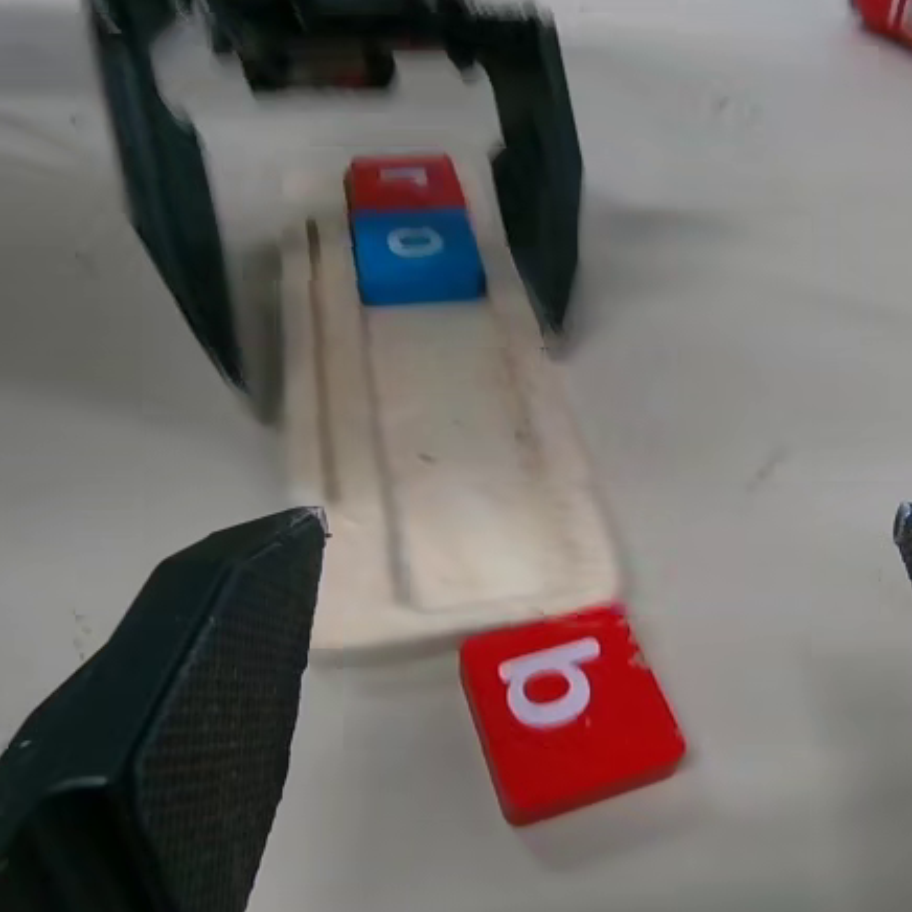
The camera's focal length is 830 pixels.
Operator: For a two-finger grasp, how wide is the red block at (574, 720)?
Robot: approx. 1.2 inches
Operator: Depth reading at the red block at (574, 720)?
Robot: approx. 5.1 inches
